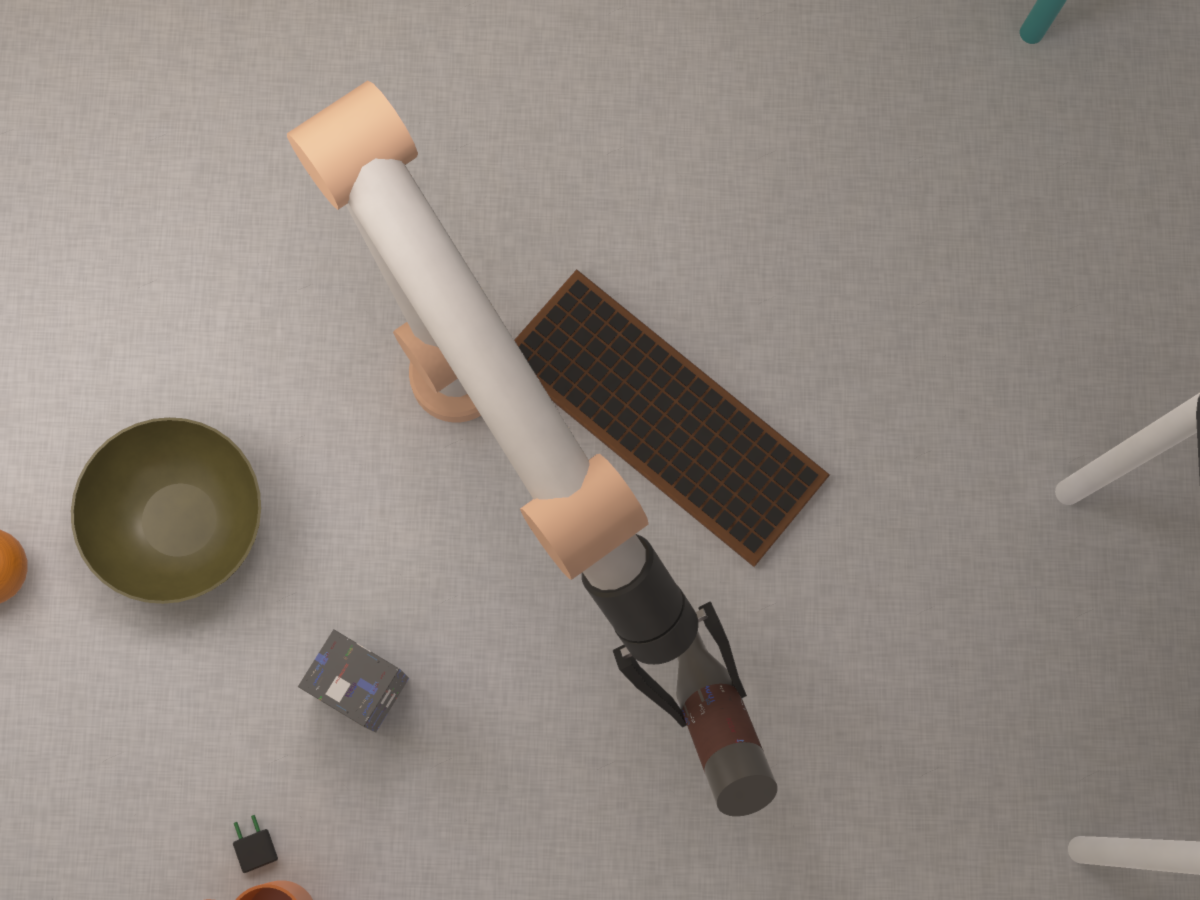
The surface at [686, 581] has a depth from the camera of 1.88 m.
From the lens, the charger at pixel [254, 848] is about 1.79 m away.
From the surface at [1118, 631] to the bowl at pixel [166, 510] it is 1.03 m.
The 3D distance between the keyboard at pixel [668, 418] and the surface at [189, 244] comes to 0.56 m.
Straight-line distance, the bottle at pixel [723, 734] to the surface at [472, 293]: 0.50 m.
